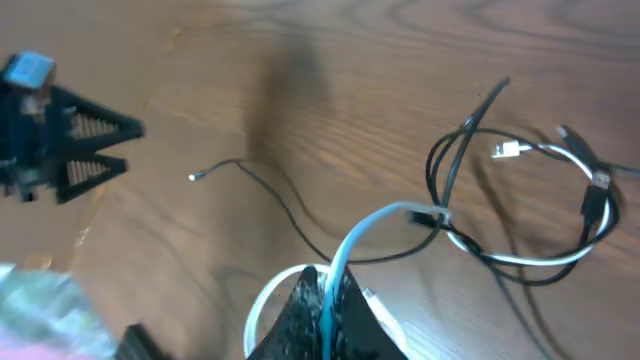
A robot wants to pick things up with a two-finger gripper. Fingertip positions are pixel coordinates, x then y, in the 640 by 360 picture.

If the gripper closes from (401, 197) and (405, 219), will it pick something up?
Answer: Yes

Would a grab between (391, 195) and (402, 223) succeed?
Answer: Yes

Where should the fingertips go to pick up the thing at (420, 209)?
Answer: [[403, 195], [407, 221]]

